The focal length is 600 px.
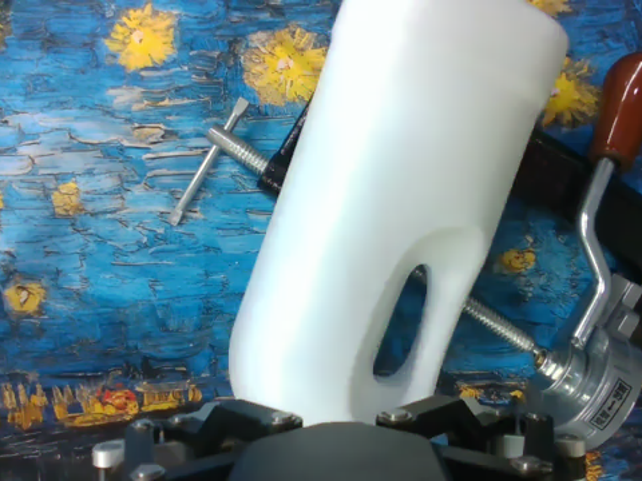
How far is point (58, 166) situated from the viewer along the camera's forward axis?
1.394 feet

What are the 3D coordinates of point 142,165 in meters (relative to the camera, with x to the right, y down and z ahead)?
(-0.122, -0.052, 0.421)

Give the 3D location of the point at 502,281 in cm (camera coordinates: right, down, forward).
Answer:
(12.5, 2.8, 41.3)

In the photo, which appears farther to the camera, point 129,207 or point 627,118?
point 129,207

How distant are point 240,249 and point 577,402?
0.23 meters

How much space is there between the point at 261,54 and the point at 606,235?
0.26 meters

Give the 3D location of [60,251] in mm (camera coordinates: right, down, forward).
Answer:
(-177, 8, 423)

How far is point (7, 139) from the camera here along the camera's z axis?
42.8 cm

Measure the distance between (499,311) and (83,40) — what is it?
1.106 feet

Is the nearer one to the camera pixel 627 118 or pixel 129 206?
pixel 627 118

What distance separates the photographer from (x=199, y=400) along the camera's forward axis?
1.378 ft

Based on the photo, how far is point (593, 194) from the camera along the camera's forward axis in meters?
0.37

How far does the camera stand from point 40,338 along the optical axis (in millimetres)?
423

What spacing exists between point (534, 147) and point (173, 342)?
278 millimetres

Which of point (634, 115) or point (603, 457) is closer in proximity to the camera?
point (634, 115)

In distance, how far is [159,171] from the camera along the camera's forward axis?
0.42 m

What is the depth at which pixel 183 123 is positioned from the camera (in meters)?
0.42

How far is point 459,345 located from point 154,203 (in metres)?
0.23

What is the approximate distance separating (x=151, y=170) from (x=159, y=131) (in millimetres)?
27

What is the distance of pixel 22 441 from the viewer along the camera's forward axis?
42.5 centimetres

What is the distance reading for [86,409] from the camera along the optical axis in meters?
0.42
